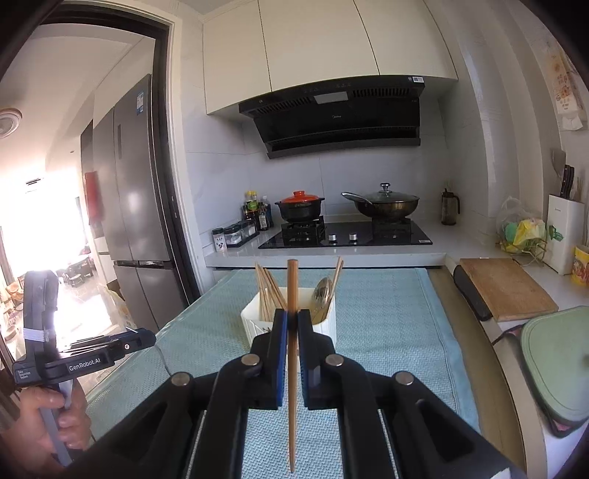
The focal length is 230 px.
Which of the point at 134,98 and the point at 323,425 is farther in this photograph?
the point at 134,98

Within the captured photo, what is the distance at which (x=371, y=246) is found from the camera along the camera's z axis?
856 millimetres

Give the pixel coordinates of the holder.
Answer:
(323,328)

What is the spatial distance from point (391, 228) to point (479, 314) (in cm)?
61.5

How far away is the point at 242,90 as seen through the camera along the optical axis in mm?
882

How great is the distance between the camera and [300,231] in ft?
3.597

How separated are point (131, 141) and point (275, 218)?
3.395 feet

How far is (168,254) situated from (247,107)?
83.1cm

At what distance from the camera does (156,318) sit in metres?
1.303

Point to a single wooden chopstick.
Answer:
[293, 364]

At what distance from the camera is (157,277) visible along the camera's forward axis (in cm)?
112.9

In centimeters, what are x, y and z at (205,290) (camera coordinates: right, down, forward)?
(-40.8, 17.0, 102.3)

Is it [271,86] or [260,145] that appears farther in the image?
[260,145]

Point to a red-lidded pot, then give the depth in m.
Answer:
(300, 206), 1.052 m

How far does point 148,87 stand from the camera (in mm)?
748

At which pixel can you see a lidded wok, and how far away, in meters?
[381,204], 0.863 meters

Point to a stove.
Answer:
(346, 234)

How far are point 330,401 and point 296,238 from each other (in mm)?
1032

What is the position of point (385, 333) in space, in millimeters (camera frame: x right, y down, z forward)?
(217, 179, 465)

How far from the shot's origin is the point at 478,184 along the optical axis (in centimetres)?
67.8

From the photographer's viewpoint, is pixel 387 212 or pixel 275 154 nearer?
pixel 387 212

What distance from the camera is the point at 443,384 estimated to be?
28.7cm

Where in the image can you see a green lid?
(560, 361)
